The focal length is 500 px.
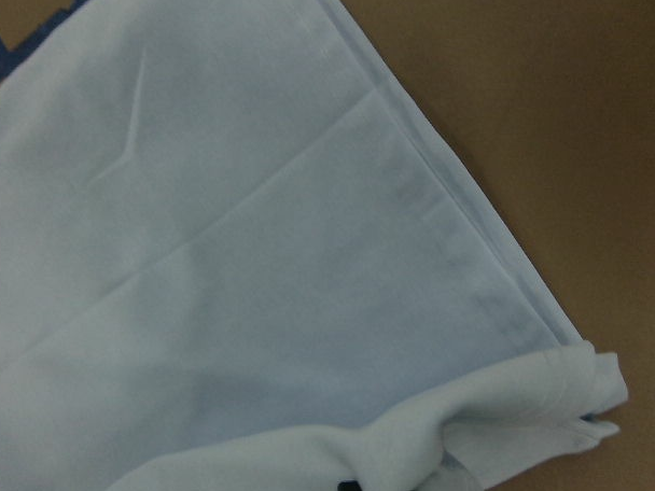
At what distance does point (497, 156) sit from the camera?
241 mm

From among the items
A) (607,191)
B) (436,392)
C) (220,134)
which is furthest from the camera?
(220,134)

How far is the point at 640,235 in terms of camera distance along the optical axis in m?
0.233

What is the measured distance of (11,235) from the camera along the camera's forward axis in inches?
11.38

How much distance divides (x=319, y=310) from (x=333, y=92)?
0.360 feet

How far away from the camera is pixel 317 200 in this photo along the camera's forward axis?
25.2 centimetres

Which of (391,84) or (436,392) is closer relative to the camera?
(436,392)

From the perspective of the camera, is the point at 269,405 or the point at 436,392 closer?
the point at 436,392

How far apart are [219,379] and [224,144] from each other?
0.124 meters

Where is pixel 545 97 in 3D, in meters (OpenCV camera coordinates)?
(0.103, -0.070, 0.235)

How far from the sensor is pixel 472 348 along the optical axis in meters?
0.242

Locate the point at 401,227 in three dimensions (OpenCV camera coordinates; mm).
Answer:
(36, -9, 245)

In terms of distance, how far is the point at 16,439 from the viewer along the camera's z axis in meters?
0.294

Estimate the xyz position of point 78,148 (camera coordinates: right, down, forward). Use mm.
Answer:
(-137, -54, 275)

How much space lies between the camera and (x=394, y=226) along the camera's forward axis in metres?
0.246

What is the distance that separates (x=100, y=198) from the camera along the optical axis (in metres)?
0.277

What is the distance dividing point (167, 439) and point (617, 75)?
29.4 centimetres

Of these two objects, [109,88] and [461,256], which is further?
[109,88]

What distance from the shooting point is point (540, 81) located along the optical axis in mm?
235

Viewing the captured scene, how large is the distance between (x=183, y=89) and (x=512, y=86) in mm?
165

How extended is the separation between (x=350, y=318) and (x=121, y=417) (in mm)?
144

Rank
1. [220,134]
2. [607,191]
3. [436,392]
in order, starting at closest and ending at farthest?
[436,392], [607,191], [220,134]

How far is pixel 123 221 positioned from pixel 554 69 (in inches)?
9.16
